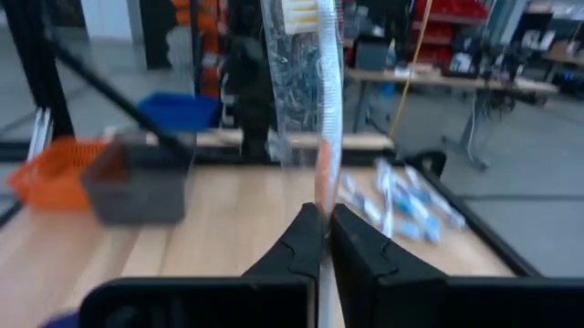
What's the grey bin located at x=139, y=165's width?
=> roughly 5.2 inches
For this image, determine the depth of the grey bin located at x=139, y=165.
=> roughly 21.9 inches
